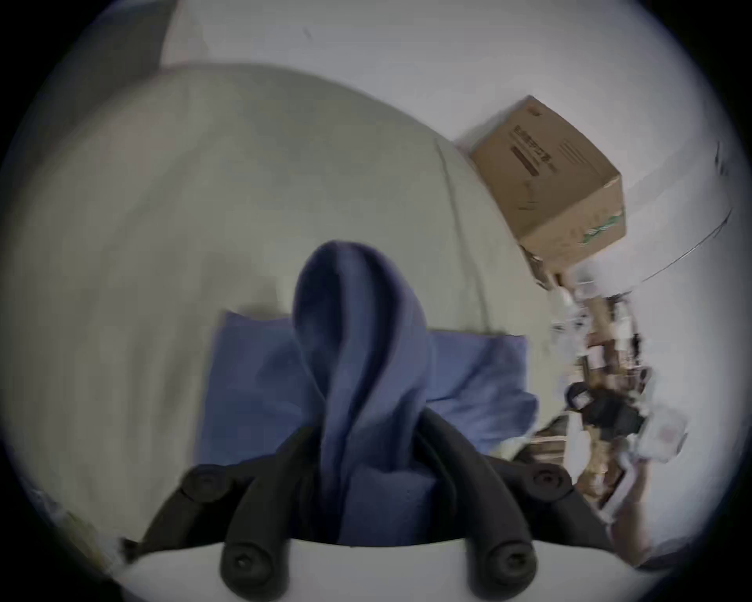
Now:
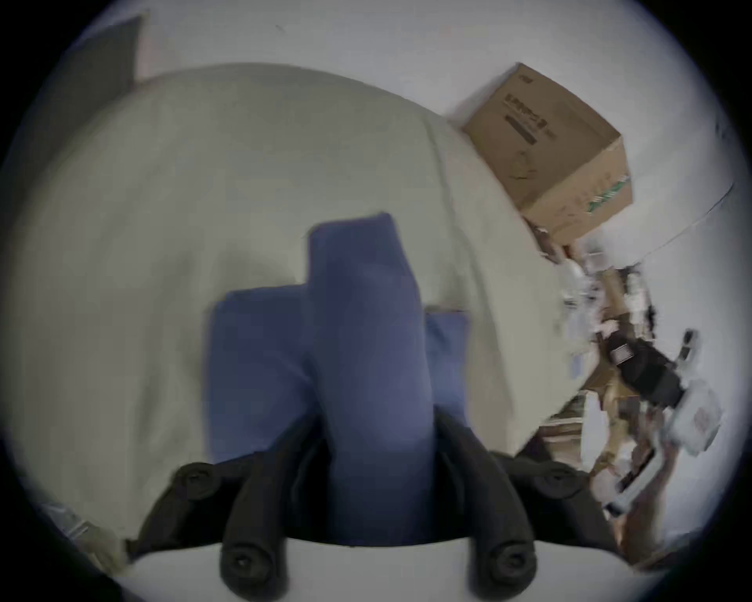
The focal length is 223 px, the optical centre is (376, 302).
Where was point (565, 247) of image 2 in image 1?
[557, 275]
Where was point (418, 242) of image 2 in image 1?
[434, 266]
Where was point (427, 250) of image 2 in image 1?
[442, 275]
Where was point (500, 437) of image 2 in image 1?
[497, 445]
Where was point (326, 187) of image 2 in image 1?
[358, 207]
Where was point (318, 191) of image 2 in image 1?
[351, 210]
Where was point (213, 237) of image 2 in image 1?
[255, 243]
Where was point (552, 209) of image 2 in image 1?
[547, 239]
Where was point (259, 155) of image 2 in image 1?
[296, 167]
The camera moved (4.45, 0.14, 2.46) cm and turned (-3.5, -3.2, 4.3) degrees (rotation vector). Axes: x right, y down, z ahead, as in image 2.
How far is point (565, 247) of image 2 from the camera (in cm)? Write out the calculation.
Match in image 1: (557, 275)
Lens distortion: too large to triangulate
Estimated depth ≈ 84.5 cm
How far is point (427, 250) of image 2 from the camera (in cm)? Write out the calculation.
Match in image 1: (442, 275)
Lens distortion: small
With the camera's turn undone = (442, 275) rotated by (3.5, 3.2, -4.3) degrees = (454, 255)
Disparity in x = 454 − 427 = 27 px
Pixels from centre = 454 − 376 = 78 px
Depth = (focal length × move right − pixels from centre × move ahead) ÷ disparity = (223 × 4.45 − 78 × 2.46) ÷ 27 = (992.35 − 191.88) ÷ 27 = 800.47 ÷ 27 = 29.6 cm
